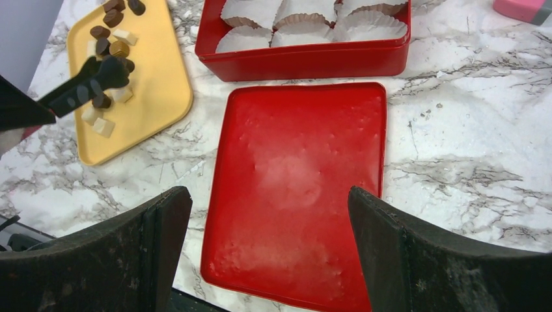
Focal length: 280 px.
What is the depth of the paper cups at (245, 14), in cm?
39.9
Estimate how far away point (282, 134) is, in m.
0.351
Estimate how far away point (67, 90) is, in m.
0.351
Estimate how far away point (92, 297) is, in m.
0.072
